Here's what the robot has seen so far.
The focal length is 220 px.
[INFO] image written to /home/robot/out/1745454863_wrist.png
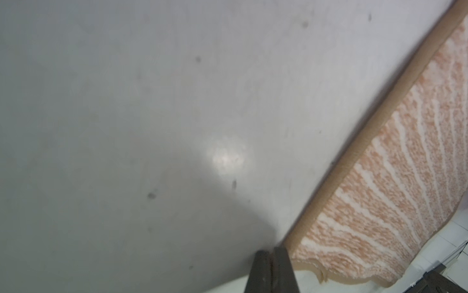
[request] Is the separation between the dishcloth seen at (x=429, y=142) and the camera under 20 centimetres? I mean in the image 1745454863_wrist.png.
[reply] yes
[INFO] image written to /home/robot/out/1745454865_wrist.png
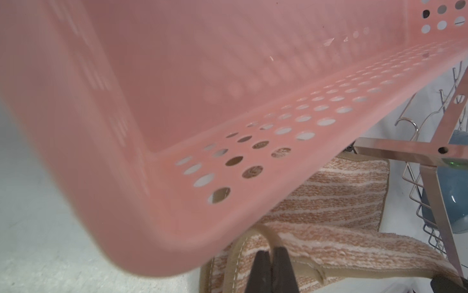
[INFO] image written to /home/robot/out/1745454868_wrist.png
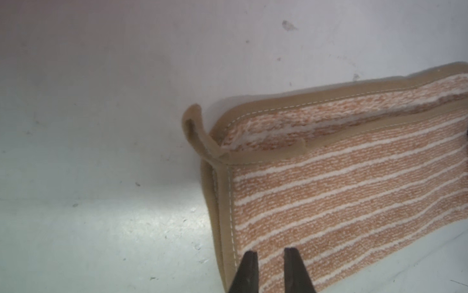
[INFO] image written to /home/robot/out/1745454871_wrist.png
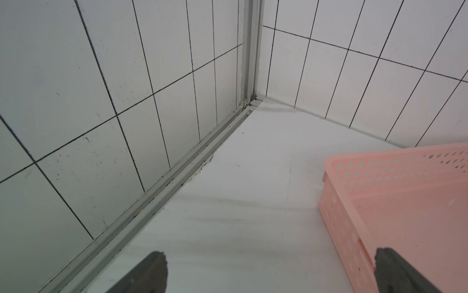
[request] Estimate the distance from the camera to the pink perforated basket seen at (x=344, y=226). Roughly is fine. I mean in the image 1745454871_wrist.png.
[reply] Approximately 23 centimetres.
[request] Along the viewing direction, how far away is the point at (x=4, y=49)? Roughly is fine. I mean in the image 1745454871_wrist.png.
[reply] That's 18 centimetres.
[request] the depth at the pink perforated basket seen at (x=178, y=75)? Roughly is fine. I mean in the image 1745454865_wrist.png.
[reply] Around 12 centimetres.
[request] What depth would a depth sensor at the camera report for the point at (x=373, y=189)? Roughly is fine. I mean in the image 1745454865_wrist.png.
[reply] 24 centimetres.
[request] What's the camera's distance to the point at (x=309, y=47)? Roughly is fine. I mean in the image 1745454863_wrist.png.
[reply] About 6 centimetres.
